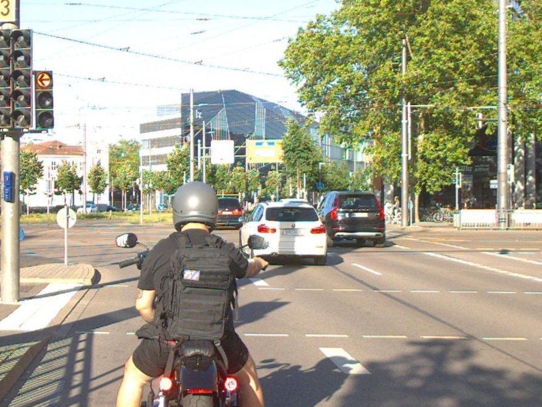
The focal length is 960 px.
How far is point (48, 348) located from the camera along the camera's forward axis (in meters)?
9.70

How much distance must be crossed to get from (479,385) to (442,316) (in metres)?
5.12

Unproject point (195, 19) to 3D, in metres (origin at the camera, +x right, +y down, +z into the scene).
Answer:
(-2.09, -4.79, 26.19)

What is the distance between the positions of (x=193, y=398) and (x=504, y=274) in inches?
678

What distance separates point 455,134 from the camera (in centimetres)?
7515

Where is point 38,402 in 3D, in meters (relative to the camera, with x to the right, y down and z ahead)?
(-1.78, 1.46, 7.24)

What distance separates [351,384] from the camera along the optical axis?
840cm

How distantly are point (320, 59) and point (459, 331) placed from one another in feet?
180

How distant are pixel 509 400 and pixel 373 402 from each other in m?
1.11

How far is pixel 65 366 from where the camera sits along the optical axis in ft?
28.6

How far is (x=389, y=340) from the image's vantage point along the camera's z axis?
10.9 metres

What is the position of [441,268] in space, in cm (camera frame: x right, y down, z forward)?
(394, 143, 2273)

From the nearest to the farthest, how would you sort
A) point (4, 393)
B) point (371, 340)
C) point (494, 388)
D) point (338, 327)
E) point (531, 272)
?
point (4, 393) < point (494, 388) < point (371, 340) < point (338, 327) < point (531, 272)

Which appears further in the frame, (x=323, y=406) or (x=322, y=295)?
(x=322, y=295)

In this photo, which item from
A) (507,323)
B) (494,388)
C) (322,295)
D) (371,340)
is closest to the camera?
(494,388)

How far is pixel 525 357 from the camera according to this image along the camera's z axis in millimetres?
10031

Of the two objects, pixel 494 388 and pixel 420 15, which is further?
pixel 420 15

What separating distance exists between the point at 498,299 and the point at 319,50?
167ft

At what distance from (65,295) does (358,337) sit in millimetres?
5729

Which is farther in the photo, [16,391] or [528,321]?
[528,321]

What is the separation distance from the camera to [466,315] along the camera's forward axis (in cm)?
1368

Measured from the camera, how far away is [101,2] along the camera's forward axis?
2104 centimetres

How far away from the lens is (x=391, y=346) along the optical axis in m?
10.5
